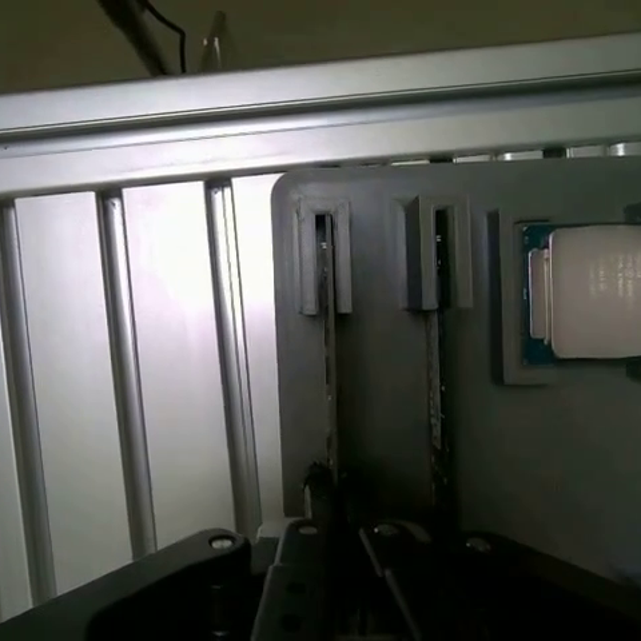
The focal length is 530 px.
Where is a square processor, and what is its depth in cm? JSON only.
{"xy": [602, 293], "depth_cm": 16.4}
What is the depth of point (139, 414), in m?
0.19
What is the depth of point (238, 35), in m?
1.04
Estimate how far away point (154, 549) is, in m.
0.19
